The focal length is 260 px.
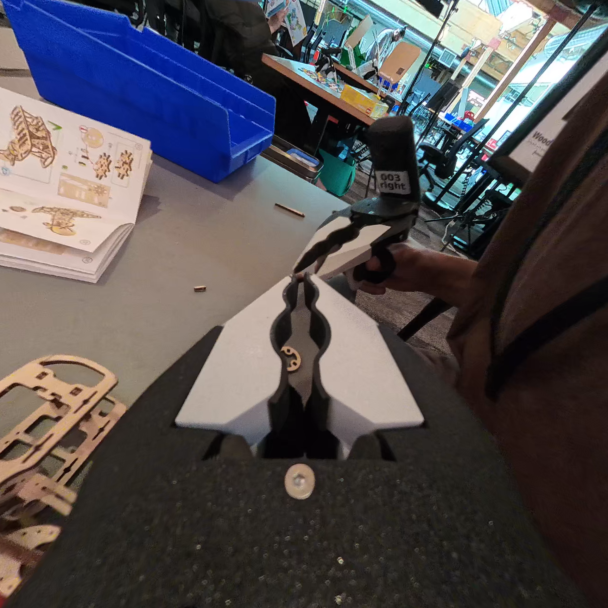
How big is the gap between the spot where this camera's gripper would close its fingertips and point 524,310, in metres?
0.19

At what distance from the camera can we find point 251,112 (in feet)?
1.59

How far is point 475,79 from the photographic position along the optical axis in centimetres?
476.0

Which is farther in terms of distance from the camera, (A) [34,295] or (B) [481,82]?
(B) [481,82]

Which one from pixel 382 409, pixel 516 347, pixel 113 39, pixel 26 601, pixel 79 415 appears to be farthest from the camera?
pixel 113 39

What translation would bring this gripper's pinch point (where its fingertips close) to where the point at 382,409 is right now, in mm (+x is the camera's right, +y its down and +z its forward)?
(21, 42, -85)

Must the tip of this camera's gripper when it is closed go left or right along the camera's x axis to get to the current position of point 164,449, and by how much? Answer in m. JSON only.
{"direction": "left", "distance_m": 0.032}

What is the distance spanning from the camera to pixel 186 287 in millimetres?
247

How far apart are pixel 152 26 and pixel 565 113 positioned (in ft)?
10.65

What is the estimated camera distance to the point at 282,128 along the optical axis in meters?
1.68

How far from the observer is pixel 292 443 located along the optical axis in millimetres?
192

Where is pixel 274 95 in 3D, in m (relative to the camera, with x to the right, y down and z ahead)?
(-0.182, -1.285, 1.570)

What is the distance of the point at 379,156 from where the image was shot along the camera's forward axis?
27.4cm

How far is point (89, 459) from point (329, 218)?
292 millimetres

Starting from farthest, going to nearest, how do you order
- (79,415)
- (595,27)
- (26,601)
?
1. (595,27)
2. (79,415)
3. (26,601)

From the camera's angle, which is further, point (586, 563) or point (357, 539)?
point (586, 563)

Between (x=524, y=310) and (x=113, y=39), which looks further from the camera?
(x=113, y=39)

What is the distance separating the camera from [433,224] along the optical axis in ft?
9.62

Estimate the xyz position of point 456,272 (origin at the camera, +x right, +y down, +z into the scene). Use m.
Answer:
(0.198, -0.041, 0.333)

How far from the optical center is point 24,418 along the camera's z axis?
145 mm

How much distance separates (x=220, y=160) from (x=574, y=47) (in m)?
7.13

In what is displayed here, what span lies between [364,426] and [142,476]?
51mm

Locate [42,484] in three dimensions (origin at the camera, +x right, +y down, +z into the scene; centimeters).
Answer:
(-11.7, 8.1, 11.4)

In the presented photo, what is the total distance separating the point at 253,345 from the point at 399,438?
0.170 feet

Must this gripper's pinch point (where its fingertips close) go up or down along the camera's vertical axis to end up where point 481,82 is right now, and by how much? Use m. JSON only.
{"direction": "up", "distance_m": 4.103}

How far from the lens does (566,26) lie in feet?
13.71

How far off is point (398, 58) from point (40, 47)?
7.716 feet
